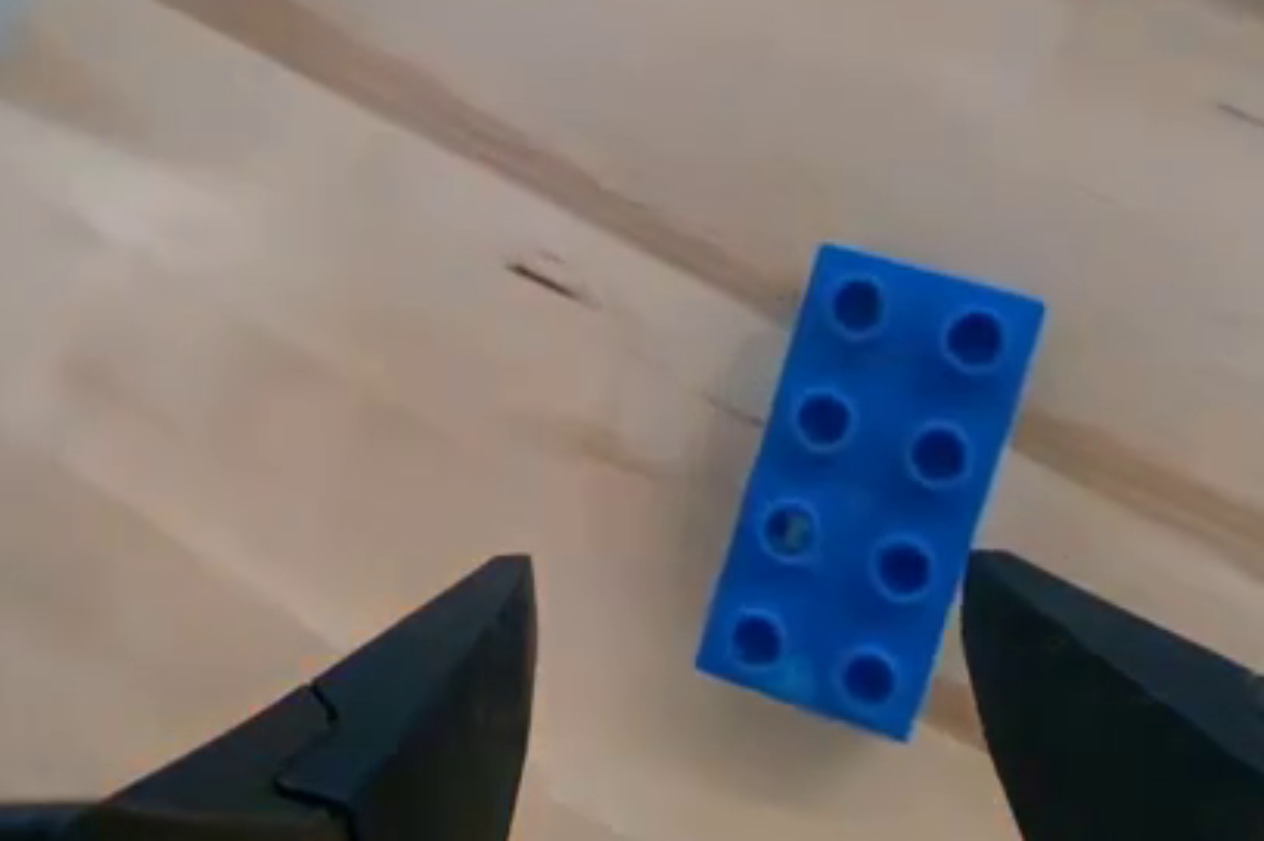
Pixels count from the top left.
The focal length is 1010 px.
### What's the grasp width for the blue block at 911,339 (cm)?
3.0

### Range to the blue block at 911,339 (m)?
0.137

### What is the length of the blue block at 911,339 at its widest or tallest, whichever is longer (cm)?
6.2

